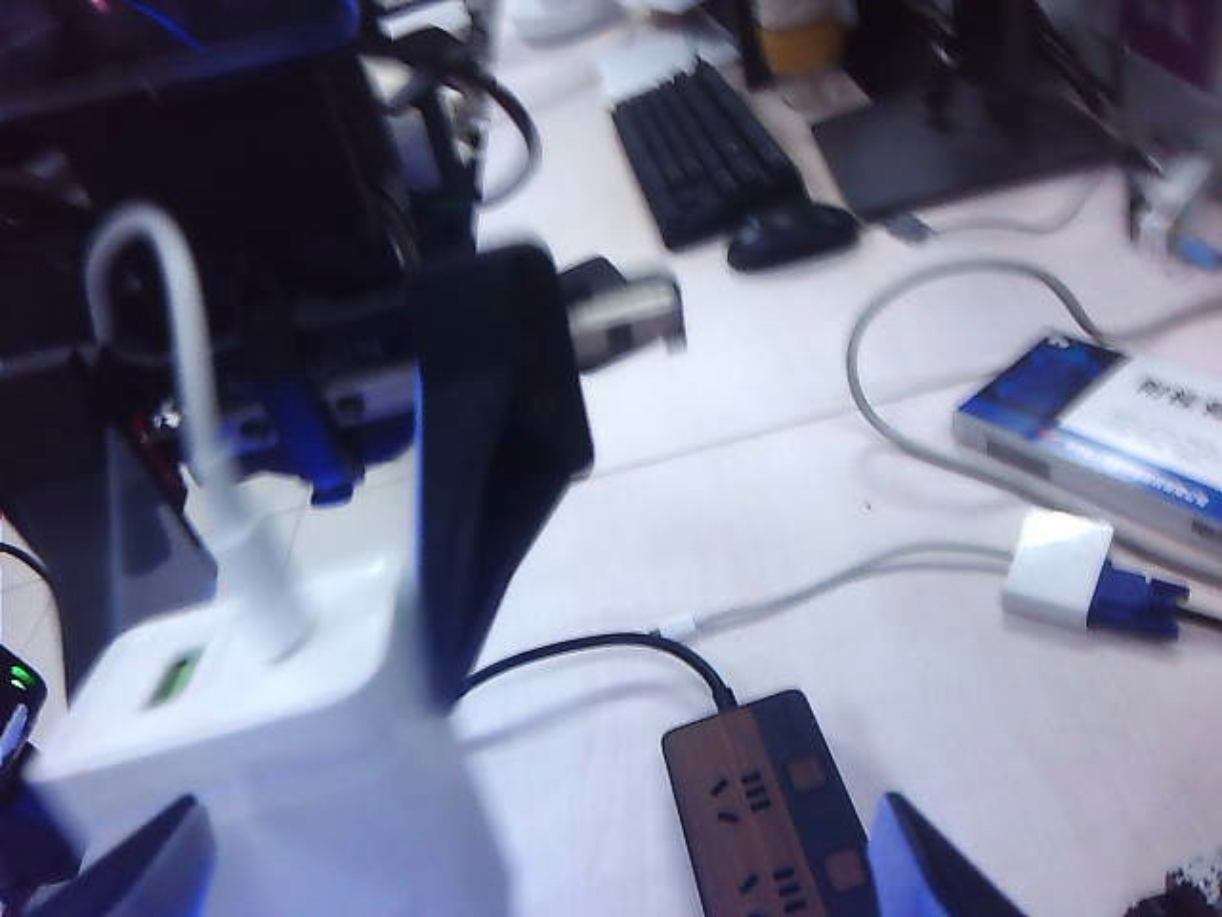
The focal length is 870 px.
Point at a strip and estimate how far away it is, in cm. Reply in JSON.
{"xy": [774, 810], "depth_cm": 36.2}
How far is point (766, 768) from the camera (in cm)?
37.5
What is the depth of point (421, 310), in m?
0.161
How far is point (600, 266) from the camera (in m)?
0.830
